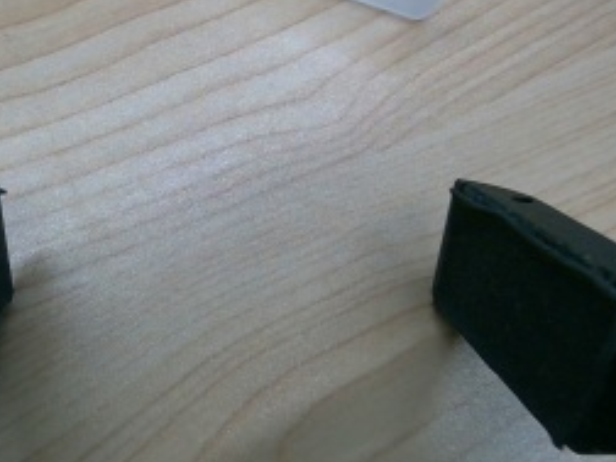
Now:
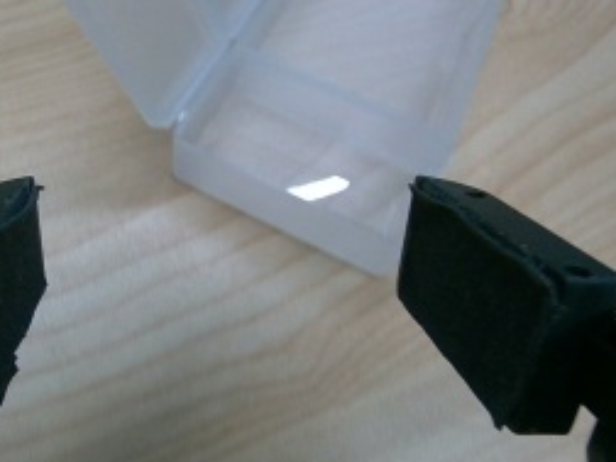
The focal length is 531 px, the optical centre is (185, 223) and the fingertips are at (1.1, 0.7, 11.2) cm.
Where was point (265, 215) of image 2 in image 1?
out of view
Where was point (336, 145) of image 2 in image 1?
out of view
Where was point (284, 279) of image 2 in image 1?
[306, 30]
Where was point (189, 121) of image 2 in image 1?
out of view
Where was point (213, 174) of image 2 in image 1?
out of view
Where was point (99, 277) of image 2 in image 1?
[91, 37]
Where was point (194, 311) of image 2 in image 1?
[201, 62]
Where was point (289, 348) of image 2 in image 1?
[315, 95]
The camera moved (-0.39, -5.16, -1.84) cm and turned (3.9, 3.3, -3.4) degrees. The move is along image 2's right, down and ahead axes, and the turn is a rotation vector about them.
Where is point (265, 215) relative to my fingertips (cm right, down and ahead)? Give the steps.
Same point in image 1: out of view, so can't triangulate
Depth ≈ 15.7 cm
Right of the camera = (x - centre x) × depth / focal length = (265 - 185) × 15.7 / 531 = 2.4 cm
Down from the camera = (y - centre y) × depth / focal length = (215 - 223) × 15.7 / 531 = -0.2 cm
Offset = (right, down, depth) - fingertips = (2.4, -0.2, 15.7) - (1.1, 0.7, 11.2) = (1.3, -0.9, 4.5) cm
Is that point where the fingertips would close? no
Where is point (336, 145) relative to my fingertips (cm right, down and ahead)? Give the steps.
Same point in image 1: out of view, so can't triangulate
Depth ≈ 17.3 cm
Right of the camera = (x - centre x) × depth / focal length = (336 - 185) × 17.3 / 531 = 4.9 cm
Down from the camera = (y - centre y) × depth / focal length = (145 - 223) × 17.3 / 531 = -2.5 cm
Offset = (right, down, depth) - fingertips = (4.9, -2.5, 17.3) - (1.1, 0.7, 11.2) = (3.8, -3.2, 6.1) cm
Is that point where the fingertips would close? no
